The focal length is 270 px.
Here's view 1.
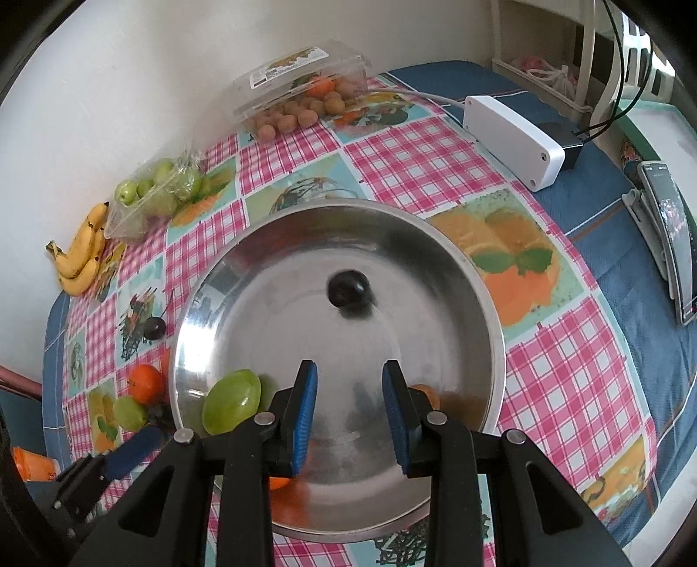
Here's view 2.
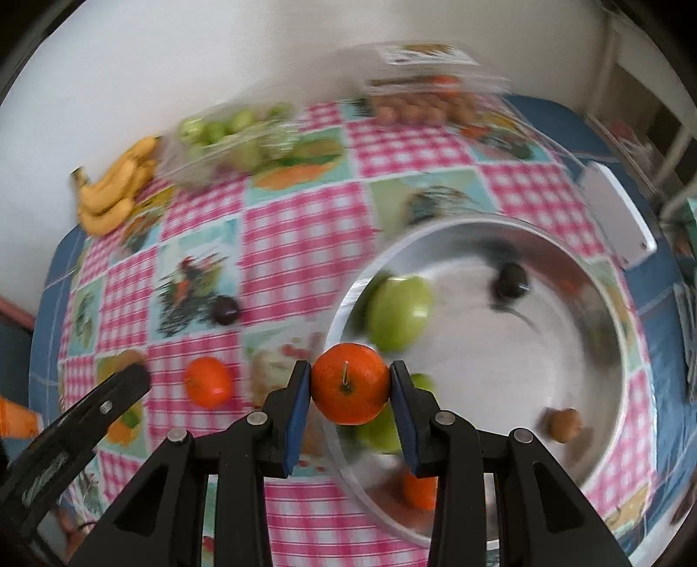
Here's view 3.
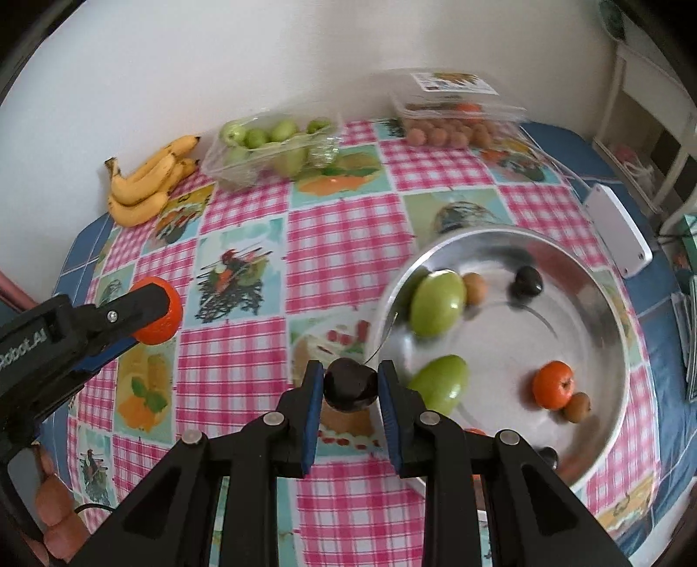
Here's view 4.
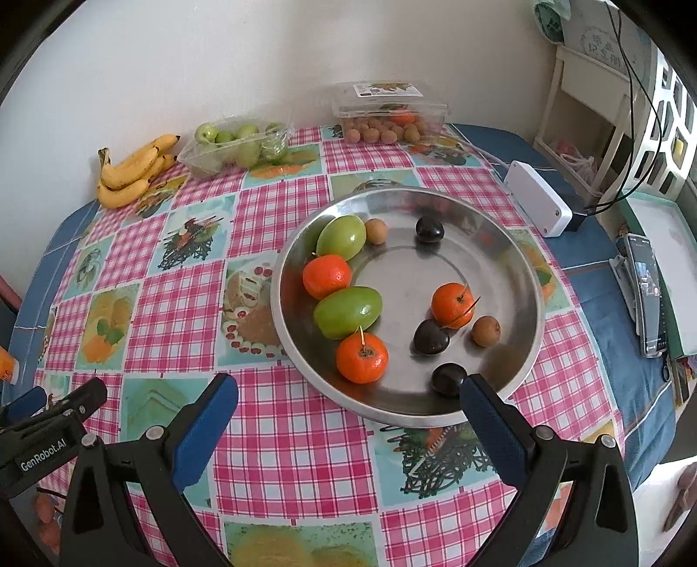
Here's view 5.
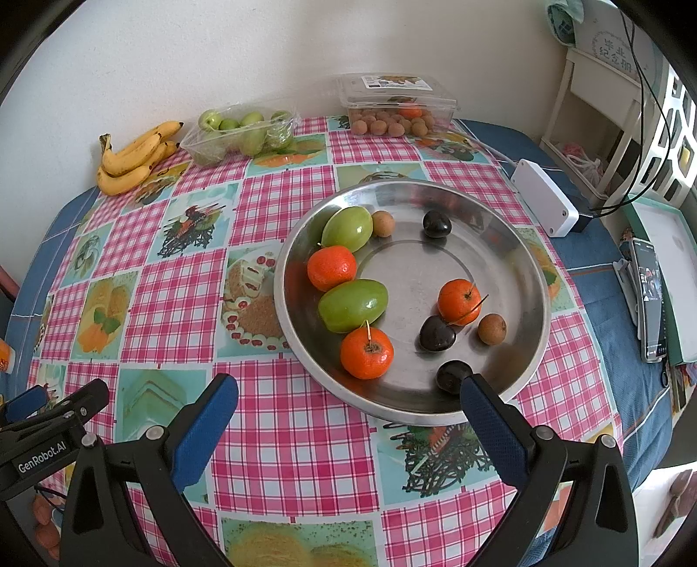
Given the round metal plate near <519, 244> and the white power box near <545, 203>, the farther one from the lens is the white power box.
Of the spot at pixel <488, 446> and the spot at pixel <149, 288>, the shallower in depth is the spot at pixel <488, 446>.
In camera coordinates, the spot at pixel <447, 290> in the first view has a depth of 0.164 m.
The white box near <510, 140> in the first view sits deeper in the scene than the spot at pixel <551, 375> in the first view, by 0.045 m.
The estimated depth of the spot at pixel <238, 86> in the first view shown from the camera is 0.261 m.
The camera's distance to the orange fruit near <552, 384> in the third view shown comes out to 0.147 m.
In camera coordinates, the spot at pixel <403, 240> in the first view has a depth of 0.182 m.
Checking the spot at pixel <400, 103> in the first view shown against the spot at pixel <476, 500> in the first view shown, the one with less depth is the spot at pixel <476, 500> in the first view shown.
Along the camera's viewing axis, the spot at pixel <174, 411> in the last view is 0.181 m out.
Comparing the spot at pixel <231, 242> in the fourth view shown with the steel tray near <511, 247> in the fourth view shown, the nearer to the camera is the steel tray near <511, 247> in the fourth view shown.
